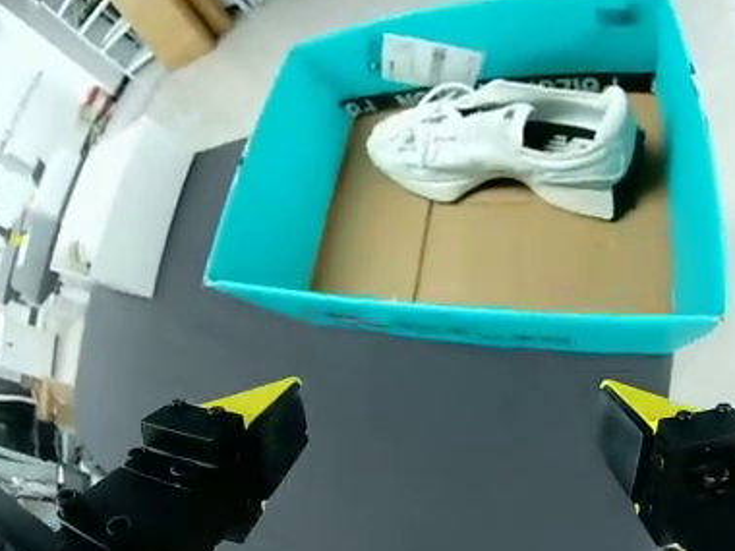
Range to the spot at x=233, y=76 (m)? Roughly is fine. 2.47
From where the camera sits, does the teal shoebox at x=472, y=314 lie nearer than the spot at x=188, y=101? Yes.
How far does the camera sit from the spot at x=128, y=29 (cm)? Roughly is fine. 375
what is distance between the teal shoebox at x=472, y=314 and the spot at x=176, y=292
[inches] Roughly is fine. 23
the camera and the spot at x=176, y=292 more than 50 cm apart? Yes.
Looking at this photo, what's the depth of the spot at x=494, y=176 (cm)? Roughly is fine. 38
